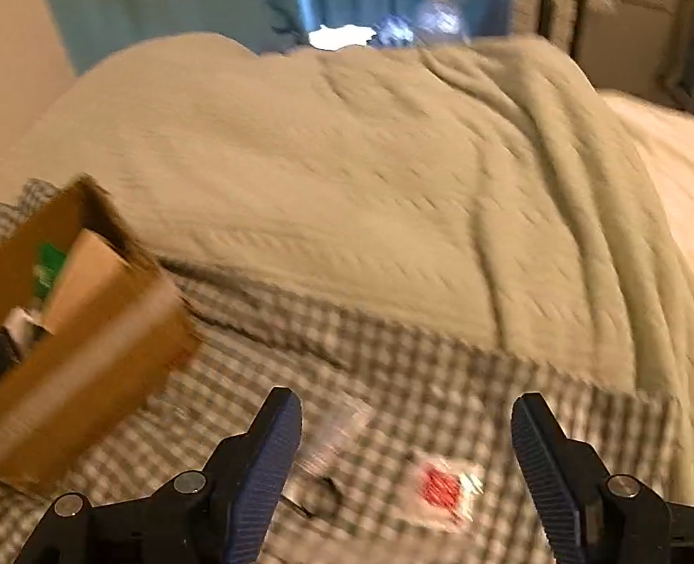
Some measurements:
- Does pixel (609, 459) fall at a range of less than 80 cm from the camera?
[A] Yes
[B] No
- [A] Yes
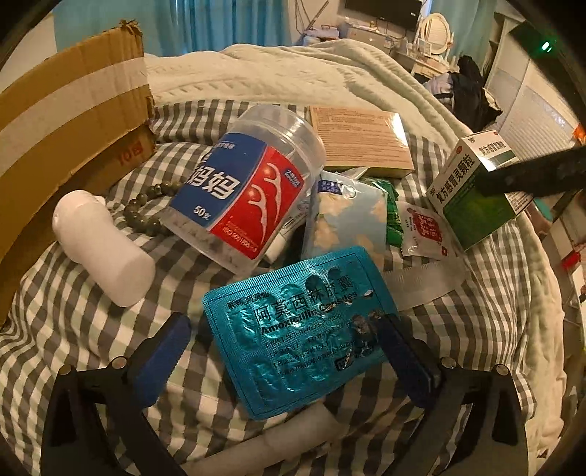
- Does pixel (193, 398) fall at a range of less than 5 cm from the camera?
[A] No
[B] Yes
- [A] No
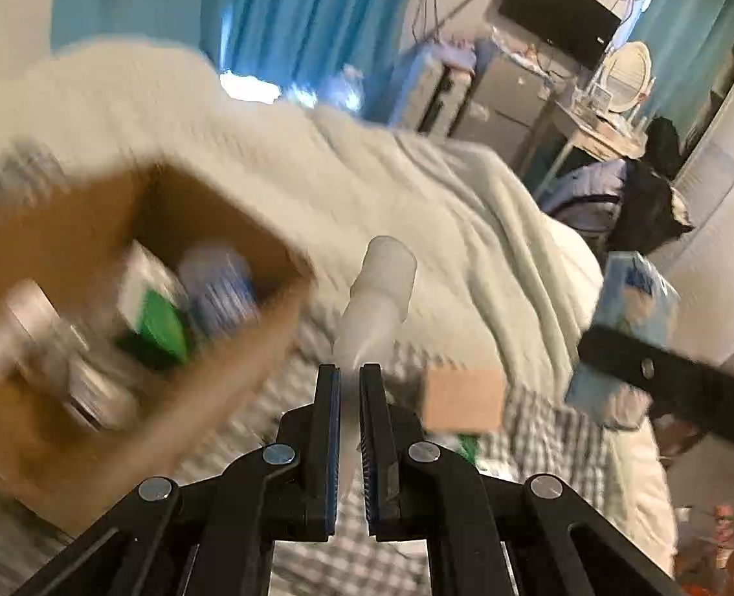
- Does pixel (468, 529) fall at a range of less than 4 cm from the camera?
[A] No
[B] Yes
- [A] No
